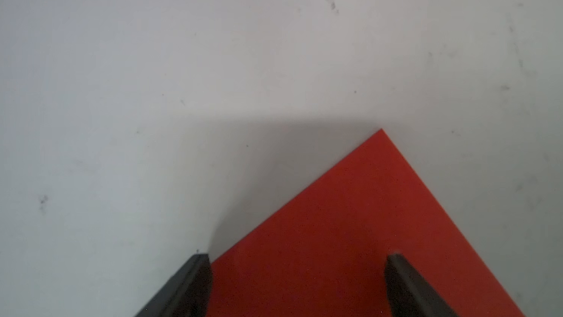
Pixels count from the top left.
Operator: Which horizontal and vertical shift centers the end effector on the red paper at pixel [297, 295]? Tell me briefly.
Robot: Correction is 0.0 centimetres right and 0.8 centimetres down.
